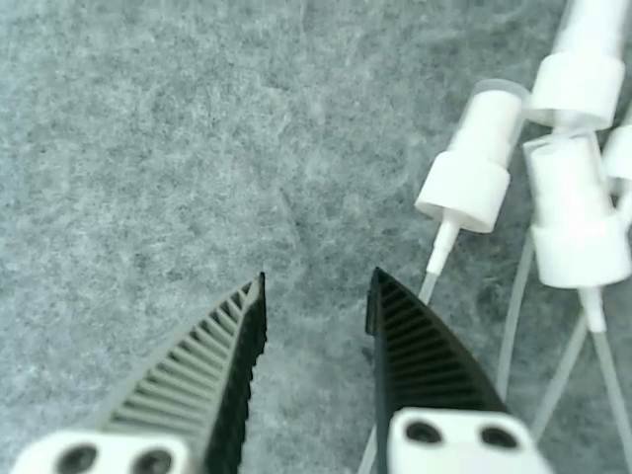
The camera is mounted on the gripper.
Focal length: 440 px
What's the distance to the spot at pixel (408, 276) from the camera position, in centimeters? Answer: Depth: 13.5 centimeters.
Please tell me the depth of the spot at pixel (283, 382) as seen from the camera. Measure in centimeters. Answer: Somewhere near 13.6 centimeters.
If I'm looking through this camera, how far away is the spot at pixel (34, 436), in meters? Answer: About 0.137 meters from the camera.
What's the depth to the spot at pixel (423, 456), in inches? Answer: Somewhere near 2.5 inches.
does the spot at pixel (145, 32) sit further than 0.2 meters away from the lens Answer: no
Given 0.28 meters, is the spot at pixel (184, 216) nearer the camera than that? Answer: yes
